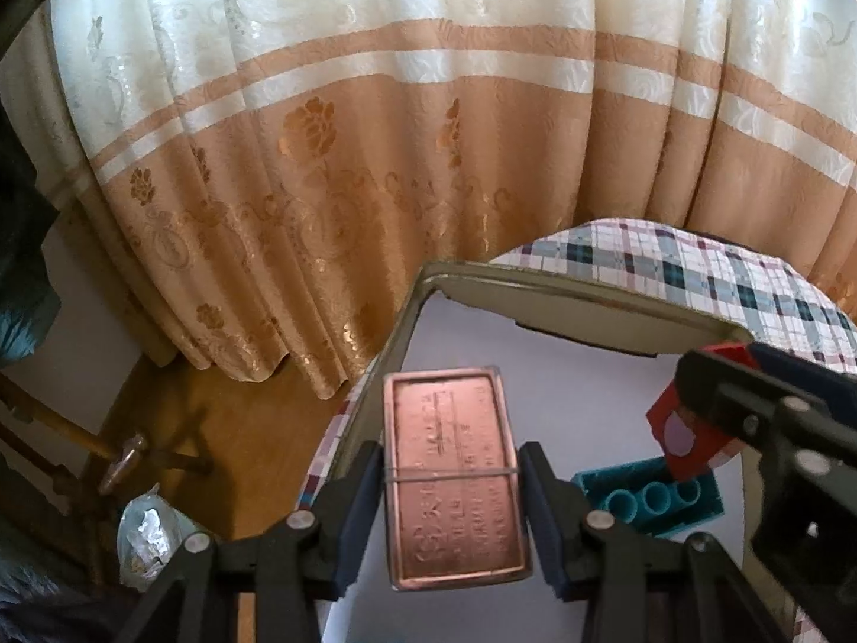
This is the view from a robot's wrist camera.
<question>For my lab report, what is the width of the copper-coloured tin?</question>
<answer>4.1 cm</answer>
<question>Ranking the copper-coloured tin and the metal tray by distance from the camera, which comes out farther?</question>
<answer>The metal tray</answer>
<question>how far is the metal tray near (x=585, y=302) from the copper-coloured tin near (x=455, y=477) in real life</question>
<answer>12.5 cm</answer>
